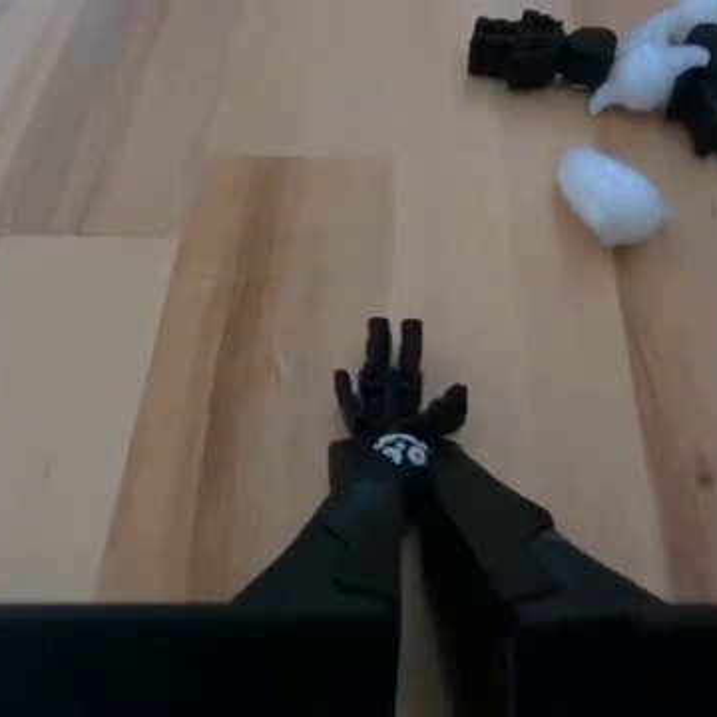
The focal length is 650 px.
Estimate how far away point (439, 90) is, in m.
0.16
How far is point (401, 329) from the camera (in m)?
0.12
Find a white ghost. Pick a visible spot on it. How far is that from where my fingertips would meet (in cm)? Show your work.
Where the fingertips would meet: at (424, 476), depth ≈ 11.0 cm
White ghost: at (610, 192), depth ≈ 13.2 cm
Ahead = object depth - fingertip depth = 13.2 - 11.0 = 2.2 cm
Right of the fingertips ≈ 4.0 cm
Down from the fingertips ≈ -5.4 cm
Total distance = sqrt(ahead^2 + right^2 + down^2) = sqrt(2.2^2 + 4.0^2 + (-5.4)^2) = 7.1 cm
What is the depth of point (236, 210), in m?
0.14
